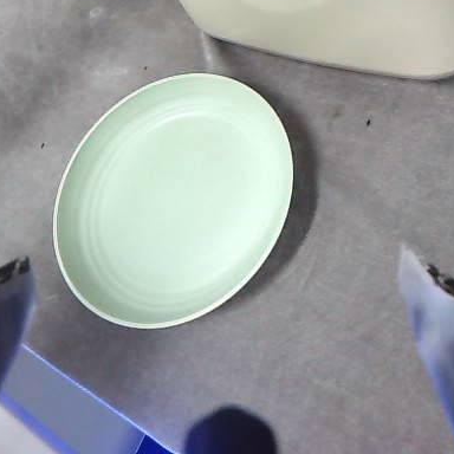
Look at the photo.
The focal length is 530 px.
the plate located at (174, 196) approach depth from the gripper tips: 260 mm
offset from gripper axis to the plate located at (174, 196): 36 mm left; 97 mm down
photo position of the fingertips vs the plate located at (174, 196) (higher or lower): lower
